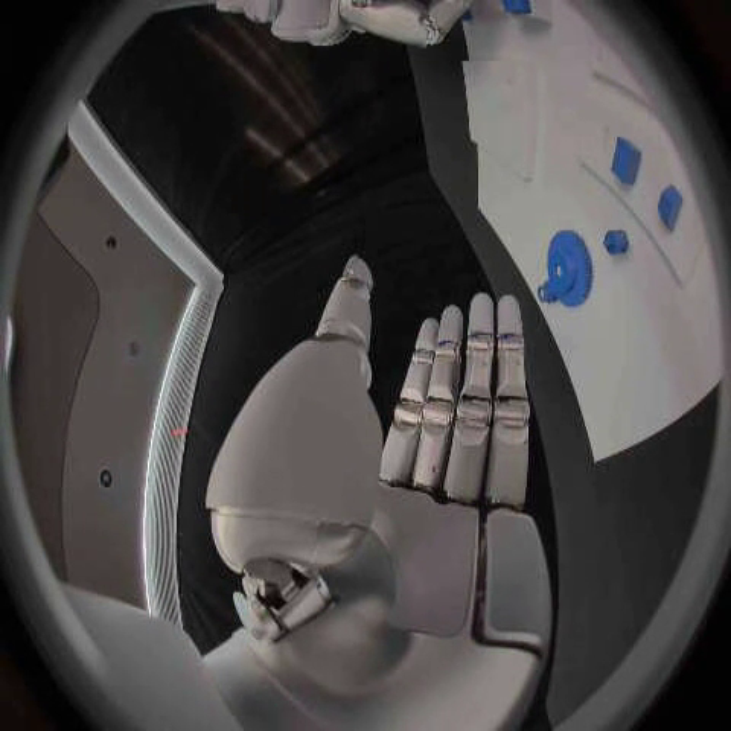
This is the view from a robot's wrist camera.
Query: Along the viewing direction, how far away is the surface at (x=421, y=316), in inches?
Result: 30
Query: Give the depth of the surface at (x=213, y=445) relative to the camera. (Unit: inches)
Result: 38
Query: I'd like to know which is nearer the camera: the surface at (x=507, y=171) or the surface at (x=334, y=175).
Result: surface at (x=507, y=171)
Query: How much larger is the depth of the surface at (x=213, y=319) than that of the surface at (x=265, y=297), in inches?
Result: 9
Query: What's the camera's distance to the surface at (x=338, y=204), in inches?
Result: 47
